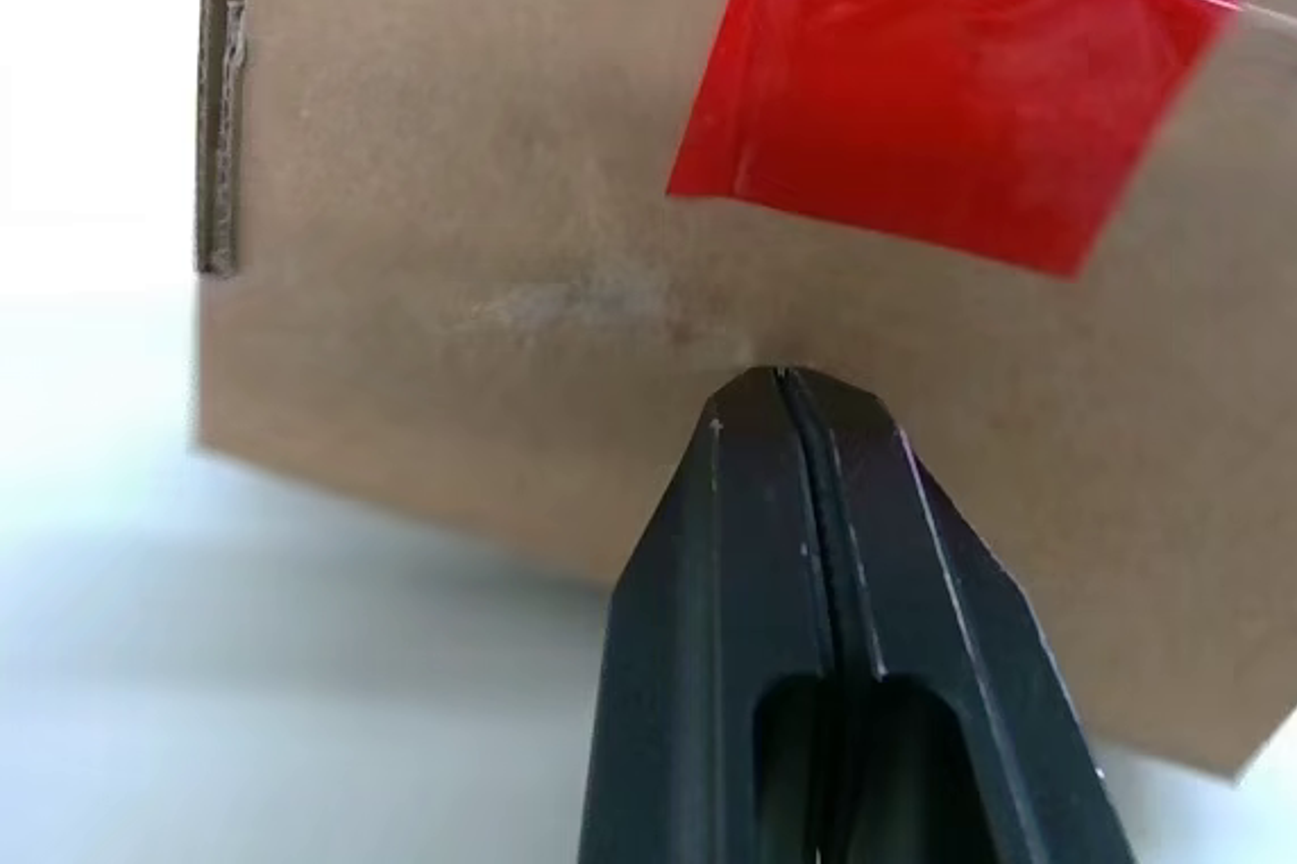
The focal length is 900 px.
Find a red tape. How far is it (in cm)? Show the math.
Location: (953, 114)
Edges: (727, 2), (1137, 160)
Apparent size = √((1137 − 727)² + (160 − 2)²) = 439 px
Physical size ≈ 4.0 cm
Depth = focal length × physical size ÷ apparent size = 900 × 4.0 ÷ 439 = 8.2 cm
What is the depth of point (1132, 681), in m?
0.103
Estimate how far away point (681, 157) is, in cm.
8.8
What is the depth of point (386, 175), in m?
0.093
